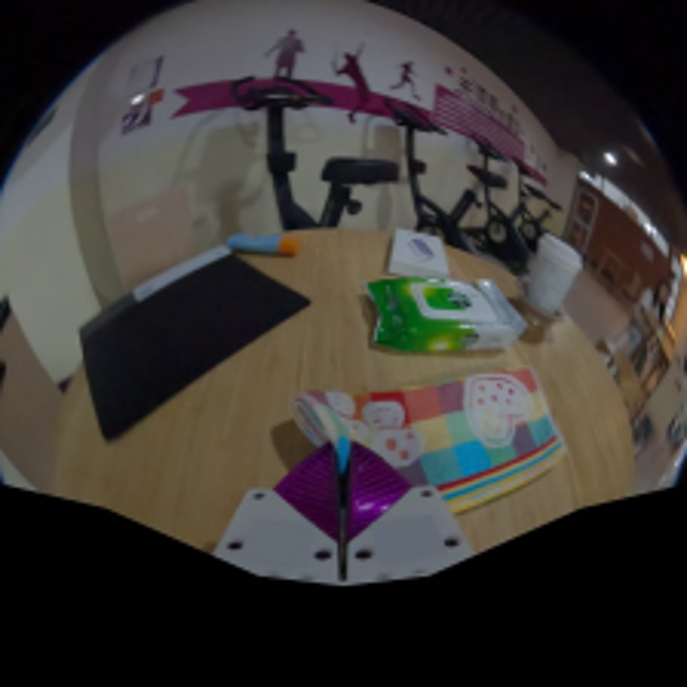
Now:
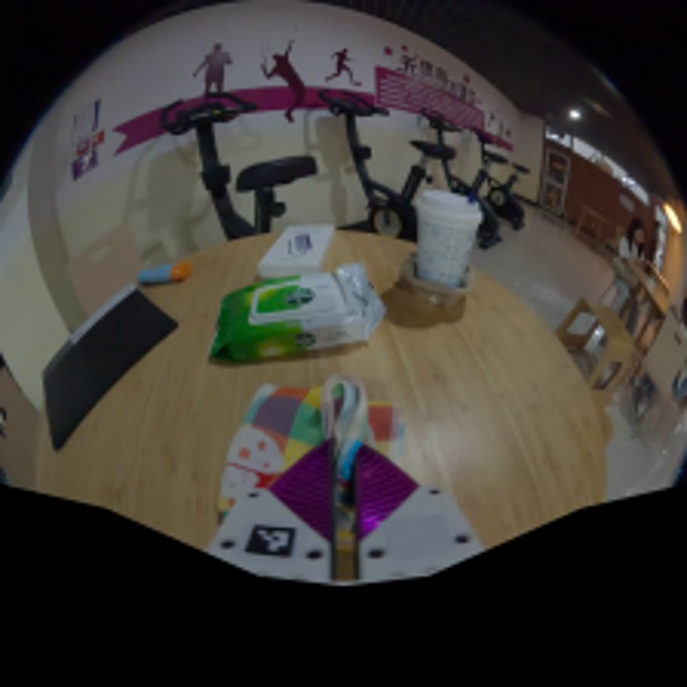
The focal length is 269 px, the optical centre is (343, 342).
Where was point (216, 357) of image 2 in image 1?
[381, 343]
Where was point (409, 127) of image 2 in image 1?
[459, 149]
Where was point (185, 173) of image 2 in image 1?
[242, 152]
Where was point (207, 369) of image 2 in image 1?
[371, 354]
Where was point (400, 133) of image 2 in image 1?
[449, 153]
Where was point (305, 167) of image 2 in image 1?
[390, 172]
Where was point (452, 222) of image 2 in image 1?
[565, 264]
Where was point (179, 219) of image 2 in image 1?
[228, 198]
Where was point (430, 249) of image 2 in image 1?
[546, 282]
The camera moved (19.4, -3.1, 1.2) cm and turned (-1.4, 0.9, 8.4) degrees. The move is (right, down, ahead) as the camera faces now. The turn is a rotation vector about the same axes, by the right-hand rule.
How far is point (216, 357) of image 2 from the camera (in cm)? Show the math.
Same point in image 1: (381, 343)
Lens distortion: too large to triangulate
Depth by eye ≈ 30.9 cm
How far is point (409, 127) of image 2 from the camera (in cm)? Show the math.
Same point in image 1: (459, 149)
Lens distortion: too large to triangulate
Depth by eye ≈ 207.7 cm
